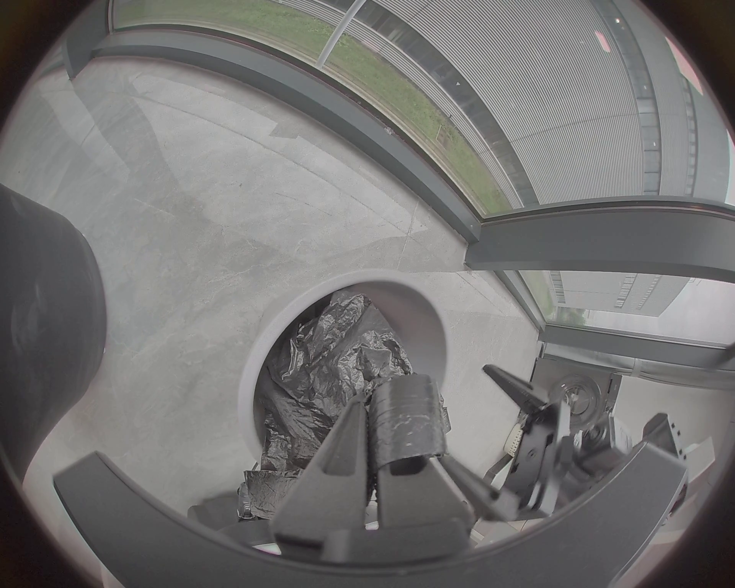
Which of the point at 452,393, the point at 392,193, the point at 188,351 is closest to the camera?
the point at 188,351

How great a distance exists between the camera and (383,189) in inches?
16.74

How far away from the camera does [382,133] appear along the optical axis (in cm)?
36.1

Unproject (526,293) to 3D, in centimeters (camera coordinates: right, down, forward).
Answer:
(82.2, 0.0, 86.7)

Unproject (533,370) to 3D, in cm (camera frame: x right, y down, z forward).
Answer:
(144.4, 67.3, 135.8)

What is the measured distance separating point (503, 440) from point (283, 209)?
2175mm

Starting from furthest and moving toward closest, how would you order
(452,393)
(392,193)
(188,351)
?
(452,393) > (392,193) > (188,351)

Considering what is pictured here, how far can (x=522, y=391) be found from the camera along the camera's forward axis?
0.429 feet

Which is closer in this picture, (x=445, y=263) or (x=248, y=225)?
(x=248, y=225)

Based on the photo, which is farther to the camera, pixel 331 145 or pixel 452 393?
pixel 452 393

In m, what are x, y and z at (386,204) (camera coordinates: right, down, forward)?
(0.042, -0.204, 0.433)

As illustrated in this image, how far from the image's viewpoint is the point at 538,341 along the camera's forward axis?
4.318ft

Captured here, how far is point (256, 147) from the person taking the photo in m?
0.280

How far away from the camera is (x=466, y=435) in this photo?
31.15 inches

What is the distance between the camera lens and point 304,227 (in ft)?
1.138

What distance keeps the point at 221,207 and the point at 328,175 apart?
0.686 ft

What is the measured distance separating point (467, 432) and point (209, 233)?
1211 mm

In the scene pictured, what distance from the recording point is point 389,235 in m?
0.446

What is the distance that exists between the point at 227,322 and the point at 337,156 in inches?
15.07

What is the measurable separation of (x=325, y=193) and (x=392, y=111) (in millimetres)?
251

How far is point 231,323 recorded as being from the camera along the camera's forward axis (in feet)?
0.969

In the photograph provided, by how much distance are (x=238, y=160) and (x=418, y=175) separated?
383mm

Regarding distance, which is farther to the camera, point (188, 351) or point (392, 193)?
point (392, 193)
